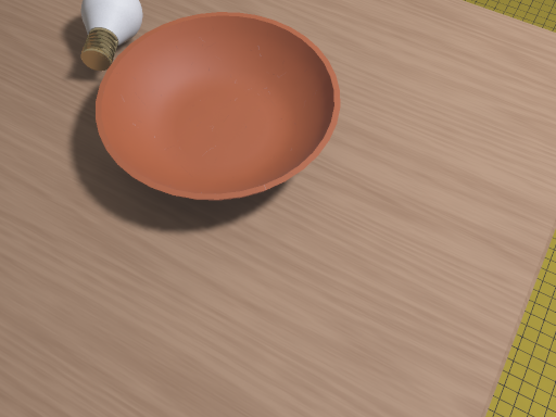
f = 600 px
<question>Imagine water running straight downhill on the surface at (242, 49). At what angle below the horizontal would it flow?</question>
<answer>~44°</answer>
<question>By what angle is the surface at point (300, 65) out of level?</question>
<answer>~51°</answer>
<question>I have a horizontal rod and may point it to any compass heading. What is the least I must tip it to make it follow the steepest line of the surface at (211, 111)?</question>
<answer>~0°</answer>
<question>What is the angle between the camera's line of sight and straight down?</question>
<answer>~31°</answer>
